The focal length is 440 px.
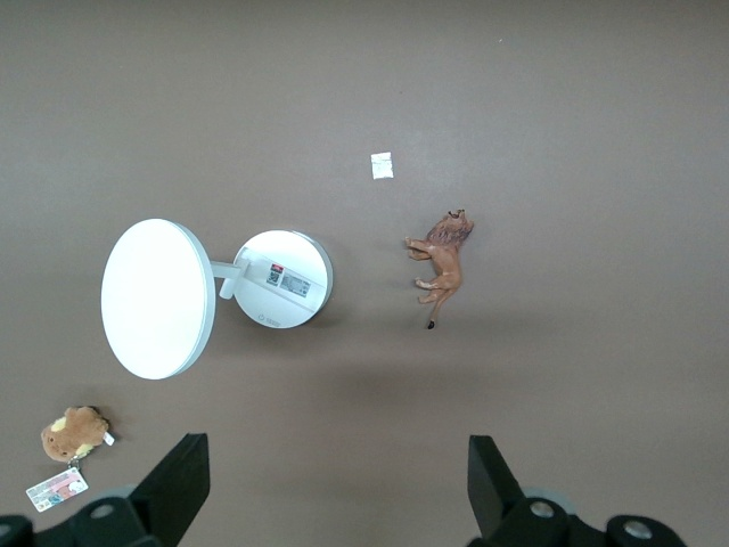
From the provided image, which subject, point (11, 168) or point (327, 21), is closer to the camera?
point (327, 21)

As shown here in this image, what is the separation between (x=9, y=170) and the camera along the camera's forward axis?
57.5 cm

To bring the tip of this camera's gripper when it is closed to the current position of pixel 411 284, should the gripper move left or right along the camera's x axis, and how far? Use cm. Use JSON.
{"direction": "right", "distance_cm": 6.4}

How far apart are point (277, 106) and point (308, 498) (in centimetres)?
50.7

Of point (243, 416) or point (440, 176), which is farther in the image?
point (243, 416)

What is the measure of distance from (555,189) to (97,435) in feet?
2.180

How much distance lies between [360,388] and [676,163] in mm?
457

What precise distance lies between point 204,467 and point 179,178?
48.6 cm

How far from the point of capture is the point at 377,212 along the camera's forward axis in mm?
538

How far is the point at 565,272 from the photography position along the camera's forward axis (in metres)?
0.525

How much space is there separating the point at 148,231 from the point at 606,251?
1.586 ft

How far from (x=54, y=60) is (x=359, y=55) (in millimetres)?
388

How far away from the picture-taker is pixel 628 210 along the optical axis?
51.1 cm

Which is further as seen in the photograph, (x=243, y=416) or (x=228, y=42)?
(x=243, y=416)

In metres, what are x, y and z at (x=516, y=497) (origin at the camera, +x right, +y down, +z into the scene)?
(0.039, 0.057, 0.114)

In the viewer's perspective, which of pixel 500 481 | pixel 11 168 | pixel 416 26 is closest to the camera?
pixel 500 481

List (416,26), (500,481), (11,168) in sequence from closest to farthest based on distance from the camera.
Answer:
(500,481) → (416,26) → (11,168)

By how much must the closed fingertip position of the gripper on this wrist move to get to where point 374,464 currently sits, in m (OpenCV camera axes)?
(0.018, 0.180, 0.409)

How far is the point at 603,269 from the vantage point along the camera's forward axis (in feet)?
1.708

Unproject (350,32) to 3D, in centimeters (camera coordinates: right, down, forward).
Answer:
(-2.1, -29.0, 51.7)

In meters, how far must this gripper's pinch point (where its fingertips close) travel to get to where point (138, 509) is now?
0.072

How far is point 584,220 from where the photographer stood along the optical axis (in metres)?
0.516

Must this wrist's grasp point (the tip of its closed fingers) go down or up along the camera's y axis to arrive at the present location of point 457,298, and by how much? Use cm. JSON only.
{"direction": "up", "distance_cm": 3.8}

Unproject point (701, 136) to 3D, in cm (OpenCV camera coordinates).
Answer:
(37.6, -16.1, 49.4)

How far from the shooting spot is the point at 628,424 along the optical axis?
537 mm

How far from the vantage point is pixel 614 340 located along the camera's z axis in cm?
52.8

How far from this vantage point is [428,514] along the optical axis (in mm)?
574
